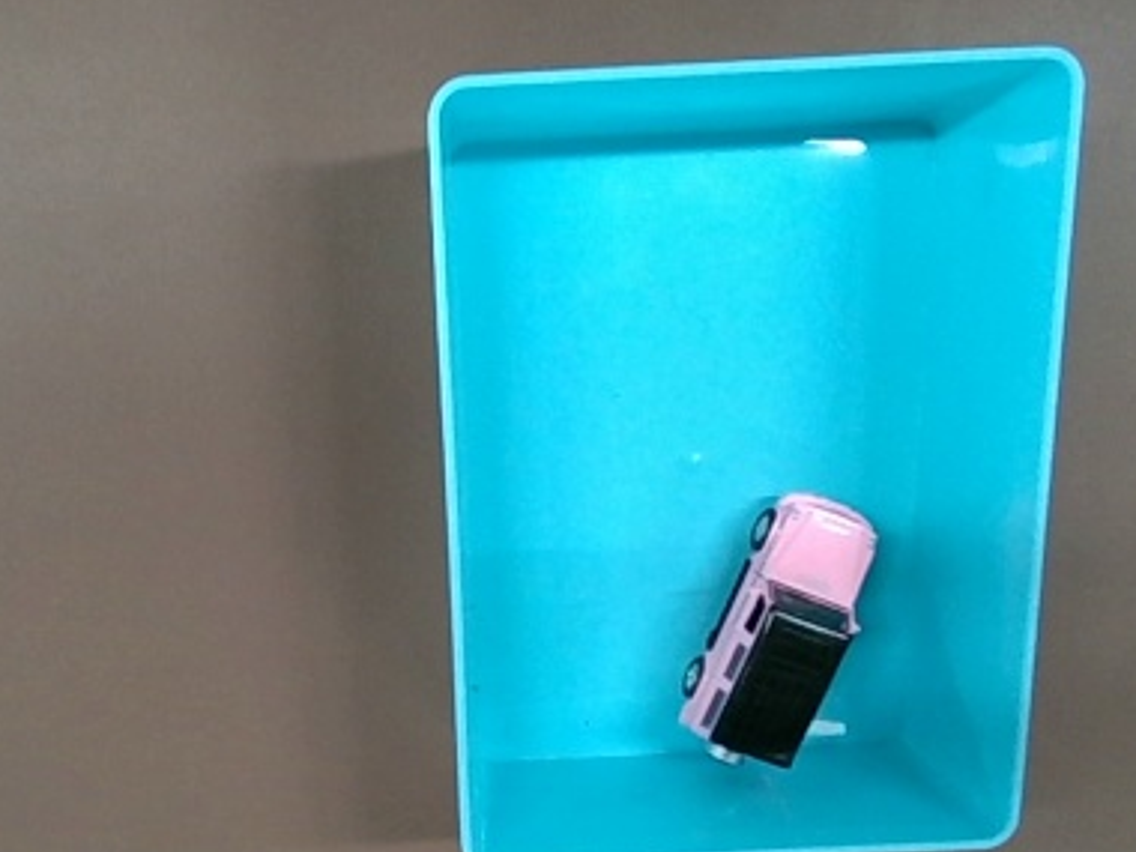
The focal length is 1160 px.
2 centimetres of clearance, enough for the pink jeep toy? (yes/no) no
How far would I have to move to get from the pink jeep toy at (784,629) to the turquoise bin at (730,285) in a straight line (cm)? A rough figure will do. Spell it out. sixteen centimetres
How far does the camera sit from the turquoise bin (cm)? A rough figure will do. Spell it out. fifty-two centimetres
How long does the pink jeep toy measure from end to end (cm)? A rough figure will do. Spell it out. twelve centimetres
